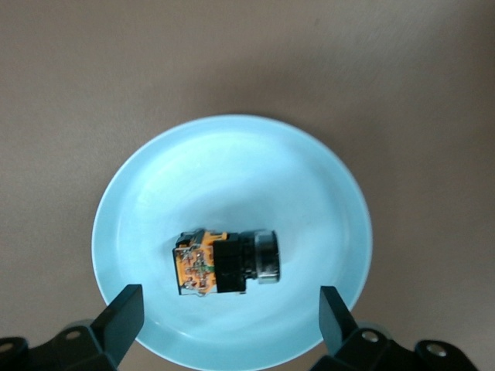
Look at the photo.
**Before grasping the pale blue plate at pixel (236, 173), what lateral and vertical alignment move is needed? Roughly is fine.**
0 centimetres to the right and 7 centimetres up

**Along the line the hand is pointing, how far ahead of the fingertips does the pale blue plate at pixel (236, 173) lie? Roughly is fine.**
4 centimetres

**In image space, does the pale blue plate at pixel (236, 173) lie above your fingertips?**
yes

